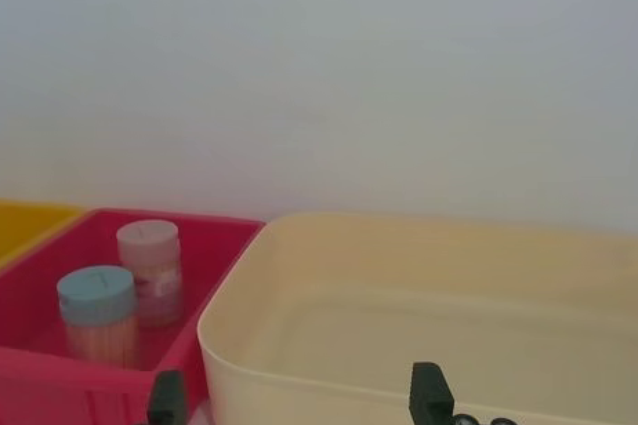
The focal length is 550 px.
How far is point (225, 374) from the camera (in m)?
0.292
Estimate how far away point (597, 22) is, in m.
0.423
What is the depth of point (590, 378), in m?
0.401
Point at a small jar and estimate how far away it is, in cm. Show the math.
Location: (98, 295)
Edge pixels: (63, 319), (136, 315)
Size in the image = sqrt((136 - 63)^2 + (319 - 315)^2) = 73 px
Real size: about 4.6 cm
Distance from the camera = focal length * real size / size in the image = 550 * 4.6 / 73 = 34.7 cm
